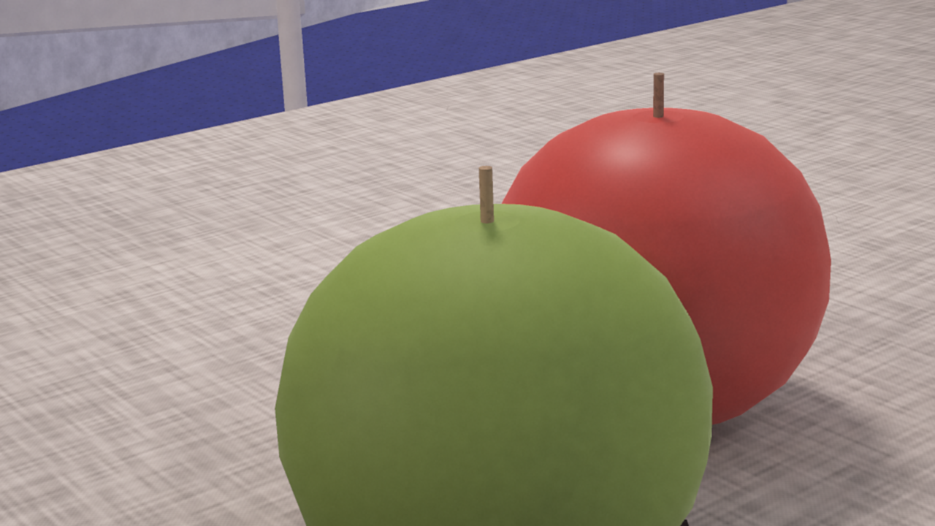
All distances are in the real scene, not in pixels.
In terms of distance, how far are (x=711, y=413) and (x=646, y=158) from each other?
7.3 cm

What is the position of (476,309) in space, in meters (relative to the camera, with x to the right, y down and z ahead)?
(0.002, 0.008, 0.247)

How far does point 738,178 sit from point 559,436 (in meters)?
0.105

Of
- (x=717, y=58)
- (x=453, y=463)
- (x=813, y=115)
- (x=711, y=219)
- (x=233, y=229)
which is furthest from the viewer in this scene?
(x=717, y=58)

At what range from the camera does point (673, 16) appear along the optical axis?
5234 millimetres

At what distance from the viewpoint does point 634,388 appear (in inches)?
9.79

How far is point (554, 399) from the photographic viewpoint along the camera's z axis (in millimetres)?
243

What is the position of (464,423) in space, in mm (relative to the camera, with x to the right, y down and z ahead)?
(0, 26, 241)

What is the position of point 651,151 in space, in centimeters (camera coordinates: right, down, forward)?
(4.1, -2.5, 32.9)

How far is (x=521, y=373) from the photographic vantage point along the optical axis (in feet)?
0.795

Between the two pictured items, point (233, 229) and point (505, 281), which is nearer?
point (505, 281)

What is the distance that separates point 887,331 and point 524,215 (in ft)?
0.580

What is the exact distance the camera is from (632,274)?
0.262m

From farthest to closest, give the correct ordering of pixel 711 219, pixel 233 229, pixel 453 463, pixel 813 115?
pixel 813 115, pixel 233 229, pixel 711 219, pixel 453 463

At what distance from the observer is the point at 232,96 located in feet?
14.255

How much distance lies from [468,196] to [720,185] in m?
0.225

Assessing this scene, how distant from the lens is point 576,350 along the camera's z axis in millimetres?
246

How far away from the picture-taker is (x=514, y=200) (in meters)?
0.344

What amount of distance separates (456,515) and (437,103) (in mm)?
443

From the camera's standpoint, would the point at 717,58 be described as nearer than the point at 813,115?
No

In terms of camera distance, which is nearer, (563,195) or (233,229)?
(563,195)

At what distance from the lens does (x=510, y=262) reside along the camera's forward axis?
0.255 m
